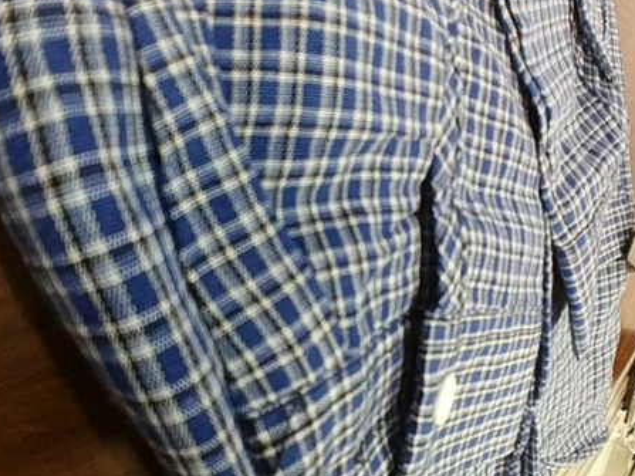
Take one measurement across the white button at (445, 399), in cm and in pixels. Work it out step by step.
True size ≈ 1.3 cm
Endpoints: (437, 425), (454, 373)
Apparent size = √((454 − 437)² + (425 − 373)²) = 55 px
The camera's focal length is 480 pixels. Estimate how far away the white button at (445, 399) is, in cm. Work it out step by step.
Depth = focal length × true size / apparent size = 480 × 1.3 / 55 = 11.3 cm
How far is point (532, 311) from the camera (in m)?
0.133
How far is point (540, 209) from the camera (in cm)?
12.8
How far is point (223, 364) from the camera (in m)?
0.069
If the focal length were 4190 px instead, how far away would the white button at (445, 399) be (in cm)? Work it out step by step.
Depth = focal length × true size / apparent size = 4190 × 1.3 / 55 = 99.0 cm
